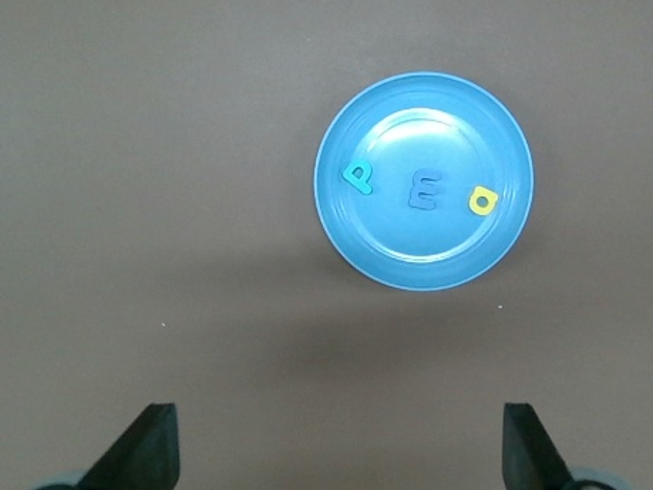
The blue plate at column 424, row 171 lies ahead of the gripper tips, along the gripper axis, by 35.5 cm.
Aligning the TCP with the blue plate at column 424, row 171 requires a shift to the right.
